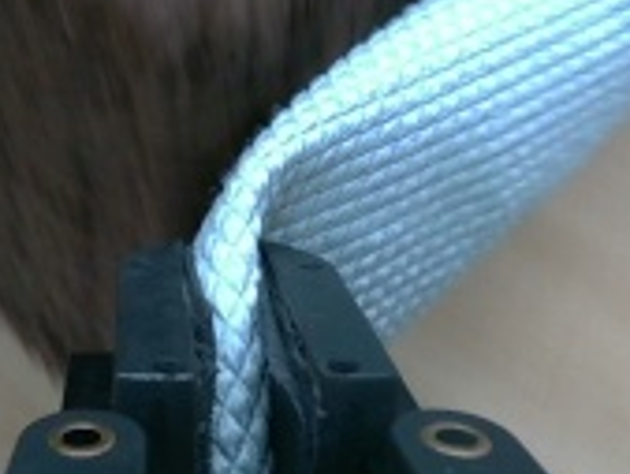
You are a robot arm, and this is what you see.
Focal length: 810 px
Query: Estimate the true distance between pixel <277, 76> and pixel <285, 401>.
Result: 0.043 meters
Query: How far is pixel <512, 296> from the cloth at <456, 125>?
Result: 0.126 meters
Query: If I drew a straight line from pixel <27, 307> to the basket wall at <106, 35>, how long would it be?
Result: 0.119 meters
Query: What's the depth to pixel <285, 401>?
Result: 0.083 meters
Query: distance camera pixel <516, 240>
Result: 0.261 meters
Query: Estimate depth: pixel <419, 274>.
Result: 0.157 meters
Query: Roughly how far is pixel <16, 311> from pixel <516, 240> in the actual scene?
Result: 0.150 meters
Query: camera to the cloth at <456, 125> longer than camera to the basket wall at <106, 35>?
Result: yes
